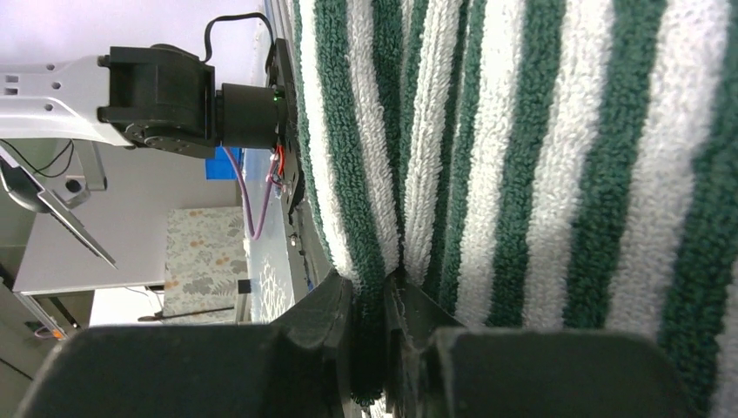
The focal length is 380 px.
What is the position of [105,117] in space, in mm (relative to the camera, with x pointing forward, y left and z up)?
(302, 216, 78)

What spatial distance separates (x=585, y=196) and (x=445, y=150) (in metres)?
0.045

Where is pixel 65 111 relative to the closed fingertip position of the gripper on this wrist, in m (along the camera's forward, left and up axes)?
(0.149, 0.245, 0.099)

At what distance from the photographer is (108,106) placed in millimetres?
303

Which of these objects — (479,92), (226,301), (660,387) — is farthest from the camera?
(226,301)

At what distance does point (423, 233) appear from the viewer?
113mm

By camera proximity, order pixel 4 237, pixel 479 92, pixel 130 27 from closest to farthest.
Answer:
pixel 479 92 < pixel 130 27 < pixel 4 237

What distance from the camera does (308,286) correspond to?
0.324 metres

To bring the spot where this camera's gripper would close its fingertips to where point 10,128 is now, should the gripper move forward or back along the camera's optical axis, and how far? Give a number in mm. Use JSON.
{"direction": "forward", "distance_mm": 154}

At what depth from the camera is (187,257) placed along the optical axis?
2246 millimetres

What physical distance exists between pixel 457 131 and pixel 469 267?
3.5 cm

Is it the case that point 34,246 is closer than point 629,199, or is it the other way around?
point 629,199

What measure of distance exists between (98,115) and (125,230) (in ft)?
7.942

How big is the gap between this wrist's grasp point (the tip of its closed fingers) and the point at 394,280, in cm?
4.2

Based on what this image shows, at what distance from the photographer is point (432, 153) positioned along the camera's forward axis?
10.8 centimetres

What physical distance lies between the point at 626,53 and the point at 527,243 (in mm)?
39

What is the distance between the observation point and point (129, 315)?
2.475 m

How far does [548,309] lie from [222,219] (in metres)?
2.523

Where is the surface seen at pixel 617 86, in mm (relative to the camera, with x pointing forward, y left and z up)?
(65, -42, 22)

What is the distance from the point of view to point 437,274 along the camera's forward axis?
0.114 metres

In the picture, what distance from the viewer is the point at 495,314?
0.300 feet

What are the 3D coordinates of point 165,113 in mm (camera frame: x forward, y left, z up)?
(312, 172, 83)

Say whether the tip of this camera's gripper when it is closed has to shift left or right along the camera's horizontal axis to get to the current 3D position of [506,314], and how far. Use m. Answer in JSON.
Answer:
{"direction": "right", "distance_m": 0.033}

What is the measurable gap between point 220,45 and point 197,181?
214.2 cm

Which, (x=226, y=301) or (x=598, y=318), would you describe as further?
(x=226, y=301)

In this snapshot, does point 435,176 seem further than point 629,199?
Yes

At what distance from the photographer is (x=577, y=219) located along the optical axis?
0.072 m
